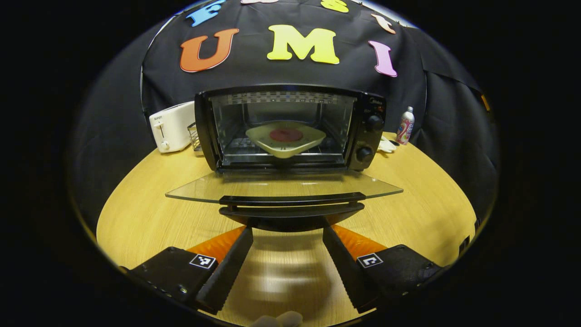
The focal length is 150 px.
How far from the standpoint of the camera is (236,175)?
27.6 centimetres

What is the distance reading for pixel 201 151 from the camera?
31.9 centimetres

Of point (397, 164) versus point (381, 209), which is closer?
point (381, 209)

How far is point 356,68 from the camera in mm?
483

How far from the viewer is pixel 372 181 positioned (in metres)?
0.263

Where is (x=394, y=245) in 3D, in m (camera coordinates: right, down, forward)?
(0.156, 0.132, 0.141)

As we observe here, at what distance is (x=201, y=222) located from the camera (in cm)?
17.8

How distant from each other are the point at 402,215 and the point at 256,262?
248 mm

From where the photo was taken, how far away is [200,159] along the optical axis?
31.9 cm

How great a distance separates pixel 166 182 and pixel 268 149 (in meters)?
0.255

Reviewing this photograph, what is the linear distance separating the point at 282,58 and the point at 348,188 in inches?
24.03

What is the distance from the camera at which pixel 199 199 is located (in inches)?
8.50

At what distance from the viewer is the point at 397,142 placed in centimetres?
44.8

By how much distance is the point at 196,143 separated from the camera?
0.344 metres

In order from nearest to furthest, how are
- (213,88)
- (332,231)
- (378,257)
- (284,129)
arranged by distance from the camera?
(378,257) < (332,231) < (284,129) < (213,88)

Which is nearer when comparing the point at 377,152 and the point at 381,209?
the point at 381,209

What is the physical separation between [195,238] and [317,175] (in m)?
0.248

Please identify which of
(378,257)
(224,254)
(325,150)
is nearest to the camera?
(378,257)

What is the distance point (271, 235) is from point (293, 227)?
0.082 metres

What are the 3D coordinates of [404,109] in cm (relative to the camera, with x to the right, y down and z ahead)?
(67.7, -38.0, 58.5)

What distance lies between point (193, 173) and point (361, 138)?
0.350m

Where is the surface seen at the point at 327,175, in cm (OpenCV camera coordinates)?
(7.4, 2.0, 28.0)
